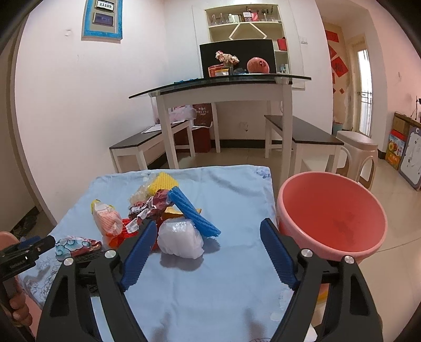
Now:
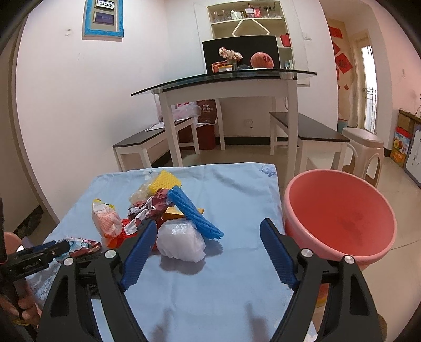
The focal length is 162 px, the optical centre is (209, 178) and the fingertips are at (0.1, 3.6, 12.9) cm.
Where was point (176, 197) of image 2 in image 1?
[176, 197]
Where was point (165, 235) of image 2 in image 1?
[166, 232]
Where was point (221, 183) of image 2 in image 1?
[218, 184]
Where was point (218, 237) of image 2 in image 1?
[216, 234]
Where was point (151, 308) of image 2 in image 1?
[152, 305]
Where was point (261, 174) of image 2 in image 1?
[256, 176]
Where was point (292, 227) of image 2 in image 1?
[286, 226]
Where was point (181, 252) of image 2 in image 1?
[181, 249]
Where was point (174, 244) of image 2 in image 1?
[175, 241]
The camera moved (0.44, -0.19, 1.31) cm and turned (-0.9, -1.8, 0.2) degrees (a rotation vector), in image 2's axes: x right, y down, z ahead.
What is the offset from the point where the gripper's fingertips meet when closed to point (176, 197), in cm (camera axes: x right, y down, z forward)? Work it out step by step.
In image 1: (176, 197)
Lens distortion: small
Corrected for the turn = (176, 197) rotated by (0.9, 1.8, -0.2) degrees = (181, 194)
Disparity in x = 181 - 176 = 5 px, too small to triangulate
Depth by eye ≈ 18.9 cm
Right of the camera = (x - centre x) · depth / focal length = (176 - 209) · 18.9 / 162 = -3.8 cm
Down from the camera = (y - centre y) · depth / focal length = (197 - 178) · 18.9 / 162 = 2.2 cm
From the fingertips = (right, down, depth) - fingertips = (-3.8, 2.2, 18.9) - (0.1, 3.6, 12.9) = (-3.9, -1.4, 6.0) cm
Would closing now pinch that exact spot? no
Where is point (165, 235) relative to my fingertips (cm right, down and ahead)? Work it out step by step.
In image 1: (166, 232)
Lens distortion: small
Corrected for the turn = (166, 232) rotated by (0.9, 1.8, -0.2) degrees = (172, 229)
Disparity in x = 172 - 165 = 7 px, too small to triangulate
Depth by eye ≈ 17.8 cm
Right of the camera ≈ -5.1 cm
Down from the camera ≈ 6.7 cm
From the fingertips = (right, down, depth) - fingertips = (-5.1, 6.7, 17.8) - (0.1, 3.6, 12.9) = (-5.2, 3.1, 4.9) cm
Would closing now pinch that exact spot? no
